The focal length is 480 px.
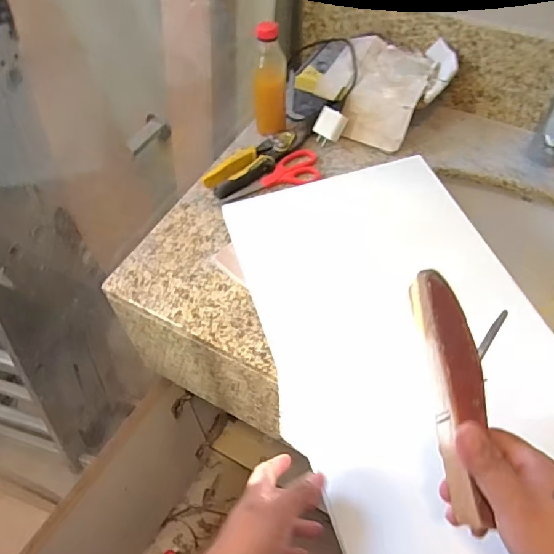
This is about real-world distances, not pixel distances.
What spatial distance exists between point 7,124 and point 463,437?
832 millimetres

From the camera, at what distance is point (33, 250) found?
933 millimetres

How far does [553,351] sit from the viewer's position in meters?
0.524

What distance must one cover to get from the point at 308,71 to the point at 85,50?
431mm

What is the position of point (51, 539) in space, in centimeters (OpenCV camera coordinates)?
(-34.0, 39.5, 72.0)

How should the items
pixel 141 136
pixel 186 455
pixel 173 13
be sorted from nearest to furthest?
pixel 173 13, pixel 186 455, pixel 141 136

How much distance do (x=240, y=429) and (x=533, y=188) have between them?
0.879 m

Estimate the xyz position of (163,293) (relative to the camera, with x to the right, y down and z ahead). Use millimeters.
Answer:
(-148, 21, 624)

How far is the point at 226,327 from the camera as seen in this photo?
1.941 ft

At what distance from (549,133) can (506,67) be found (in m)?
0.185

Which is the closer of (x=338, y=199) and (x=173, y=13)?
(x=338, y=199)

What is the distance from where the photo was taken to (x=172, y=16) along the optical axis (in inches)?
32.60

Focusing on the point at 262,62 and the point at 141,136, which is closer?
the point at 262,62

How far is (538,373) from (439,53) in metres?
0.530

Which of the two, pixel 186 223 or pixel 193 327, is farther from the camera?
pixel 186 223

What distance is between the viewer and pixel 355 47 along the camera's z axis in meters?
0.783

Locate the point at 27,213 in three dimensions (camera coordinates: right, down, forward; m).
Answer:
(-0.465, -0.119, 0.891)

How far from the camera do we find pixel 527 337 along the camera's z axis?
1.779ft

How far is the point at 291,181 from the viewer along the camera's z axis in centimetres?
73.2

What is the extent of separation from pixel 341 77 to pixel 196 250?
0.369m

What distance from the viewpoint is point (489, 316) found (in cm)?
57.7

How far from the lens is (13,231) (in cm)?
87.5

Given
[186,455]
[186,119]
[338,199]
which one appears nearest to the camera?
[338,199]
